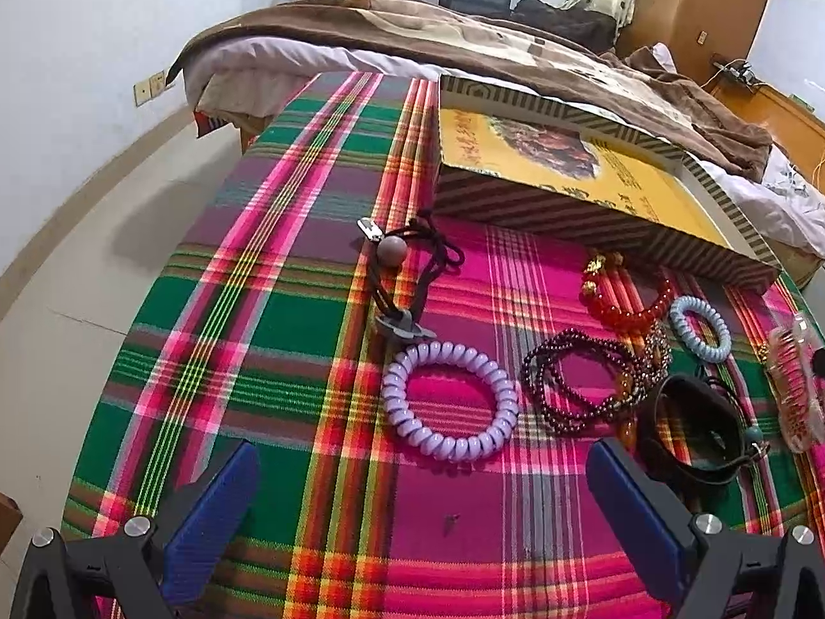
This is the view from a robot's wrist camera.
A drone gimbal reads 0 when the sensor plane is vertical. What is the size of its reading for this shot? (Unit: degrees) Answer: ~48°
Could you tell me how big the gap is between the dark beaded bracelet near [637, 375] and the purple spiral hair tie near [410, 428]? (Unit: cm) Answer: ~1.1cm
